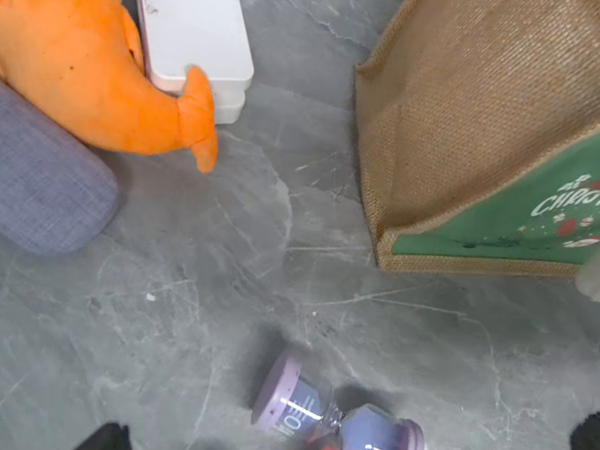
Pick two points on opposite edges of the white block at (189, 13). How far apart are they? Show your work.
Real span ≈ 6.7 cm
Opposite edges: (140, 20), (240, 6)
Span in pixels = √((240 − 140)² + (20 − 6)²) = 101 px
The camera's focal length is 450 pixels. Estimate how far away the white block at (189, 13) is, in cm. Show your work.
Depth = focal length × real span ÷ span in pixels = 450 × 6.7 ÷ 101 = 29.9 cm
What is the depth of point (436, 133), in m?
0.275
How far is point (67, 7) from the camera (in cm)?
25.6
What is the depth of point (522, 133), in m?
0.226
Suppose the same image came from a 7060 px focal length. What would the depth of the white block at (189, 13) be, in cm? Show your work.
Depth = focal length × real span ÷ span in pixels = 7060 × 6.7 ÷ 101 = 468.3 cm
